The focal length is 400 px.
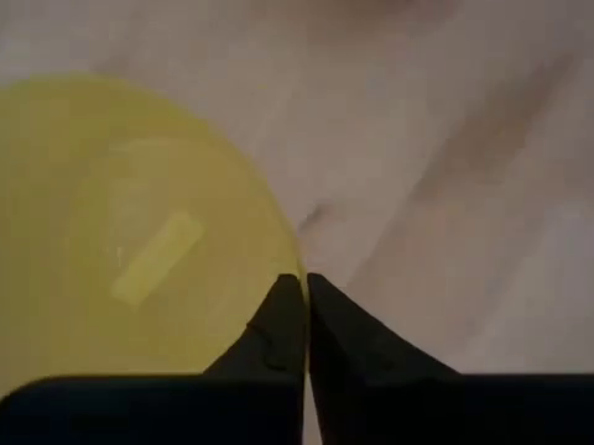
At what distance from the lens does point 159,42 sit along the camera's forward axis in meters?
0.21

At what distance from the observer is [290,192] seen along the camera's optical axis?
228 millimetres

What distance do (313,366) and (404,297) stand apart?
17.0 centimetres

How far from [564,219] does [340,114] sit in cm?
17.1

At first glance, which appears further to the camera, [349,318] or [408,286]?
[408,286]

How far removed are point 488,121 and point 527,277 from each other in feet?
0.34

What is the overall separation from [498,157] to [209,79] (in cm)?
18.7

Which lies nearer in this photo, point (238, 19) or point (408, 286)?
point (238, 19)

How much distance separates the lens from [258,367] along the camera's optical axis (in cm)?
6.0

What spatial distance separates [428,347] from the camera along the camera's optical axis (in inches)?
9.86

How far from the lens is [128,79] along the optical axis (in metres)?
0.21

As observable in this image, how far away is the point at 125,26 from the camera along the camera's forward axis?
0.21 metres

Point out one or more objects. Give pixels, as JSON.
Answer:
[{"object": "yellow bowl", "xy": [94, 235]}]

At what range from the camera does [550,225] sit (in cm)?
27.6

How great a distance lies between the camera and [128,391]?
1.33 inches

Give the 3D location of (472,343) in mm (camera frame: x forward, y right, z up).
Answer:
(259, 110, -76)

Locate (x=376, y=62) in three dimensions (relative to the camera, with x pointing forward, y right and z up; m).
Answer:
(0.244, 0.047, 0.096)

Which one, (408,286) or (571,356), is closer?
(408,286)
